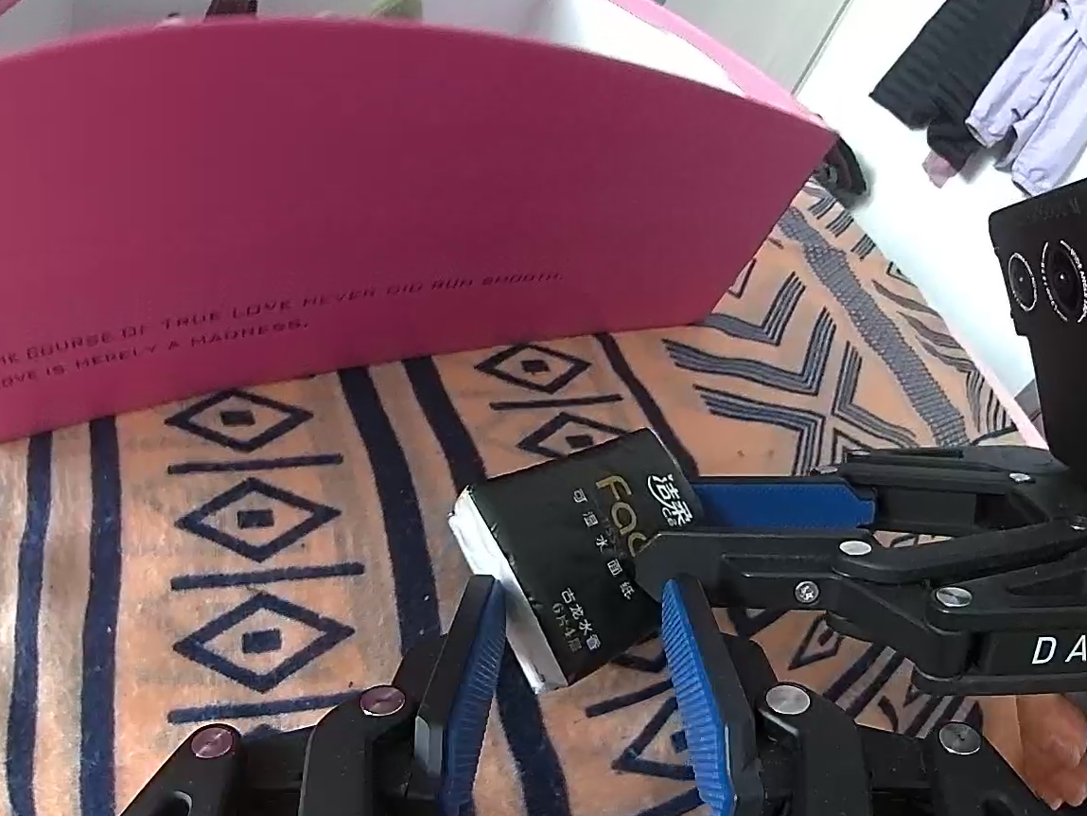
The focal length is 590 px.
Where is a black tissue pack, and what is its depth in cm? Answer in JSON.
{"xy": [584, 534], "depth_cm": 13.1}
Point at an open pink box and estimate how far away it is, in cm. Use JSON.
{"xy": [300, 231], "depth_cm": 11.8}
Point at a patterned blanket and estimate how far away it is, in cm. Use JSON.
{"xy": [224, 629], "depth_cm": 11.1}
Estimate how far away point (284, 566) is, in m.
0.13
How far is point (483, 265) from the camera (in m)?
0.16
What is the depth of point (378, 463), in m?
0.15
